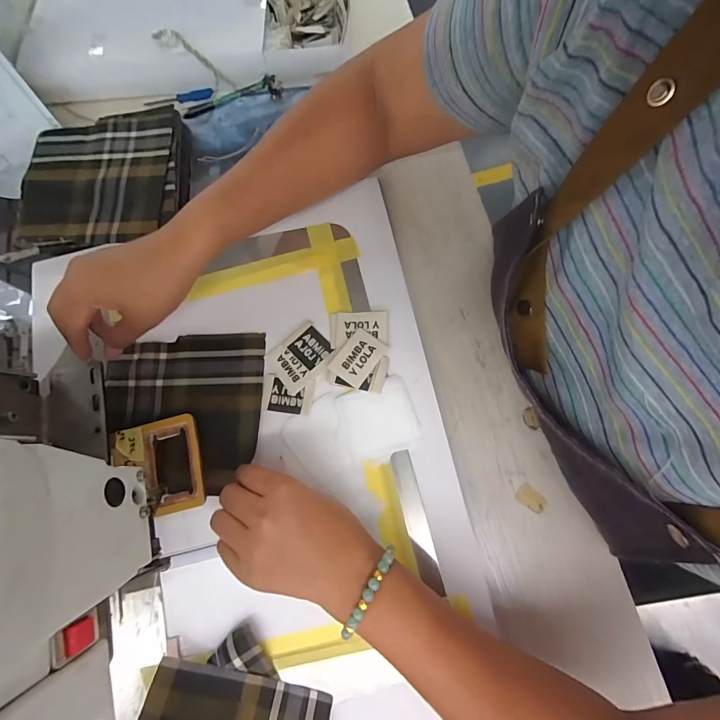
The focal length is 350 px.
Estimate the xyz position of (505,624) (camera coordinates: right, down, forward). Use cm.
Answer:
(12.0, 21.8, 29.5)

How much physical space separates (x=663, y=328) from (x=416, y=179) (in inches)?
11.05

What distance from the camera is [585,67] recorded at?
0.603ft

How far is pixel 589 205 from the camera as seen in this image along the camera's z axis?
0.206m

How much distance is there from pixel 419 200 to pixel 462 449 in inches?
10.16

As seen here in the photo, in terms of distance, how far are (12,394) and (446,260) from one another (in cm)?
41.0

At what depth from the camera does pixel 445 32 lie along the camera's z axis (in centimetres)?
23.5

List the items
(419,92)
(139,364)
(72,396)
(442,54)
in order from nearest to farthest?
1. (442,54)
2. (419,92)
3. (72,396)
4. (139,364)

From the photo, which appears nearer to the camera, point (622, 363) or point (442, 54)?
point (622, 363)

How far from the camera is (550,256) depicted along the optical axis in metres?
0.232

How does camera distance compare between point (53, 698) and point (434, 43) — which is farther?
point (434, 43)

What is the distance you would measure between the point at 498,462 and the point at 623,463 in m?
0.125

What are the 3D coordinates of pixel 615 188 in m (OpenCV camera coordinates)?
(0.141, -0.095, 0.196)

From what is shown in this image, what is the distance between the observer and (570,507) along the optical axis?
30.8cm

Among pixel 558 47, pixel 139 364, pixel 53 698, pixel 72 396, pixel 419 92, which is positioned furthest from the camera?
pixel 139 364

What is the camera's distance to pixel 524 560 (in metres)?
0.305

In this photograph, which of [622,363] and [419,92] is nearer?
[622,363]

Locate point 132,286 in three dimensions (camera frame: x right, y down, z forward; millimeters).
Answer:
(-183, -59, 284)

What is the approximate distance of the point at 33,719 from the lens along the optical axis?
152 millimetres

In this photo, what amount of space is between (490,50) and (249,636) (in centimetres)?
45.9

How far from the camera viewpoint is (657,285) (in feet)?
0.589

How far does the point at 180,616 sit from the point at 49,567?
17.8 centimetres

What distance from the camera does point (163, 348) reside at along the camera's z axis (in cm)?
35.6
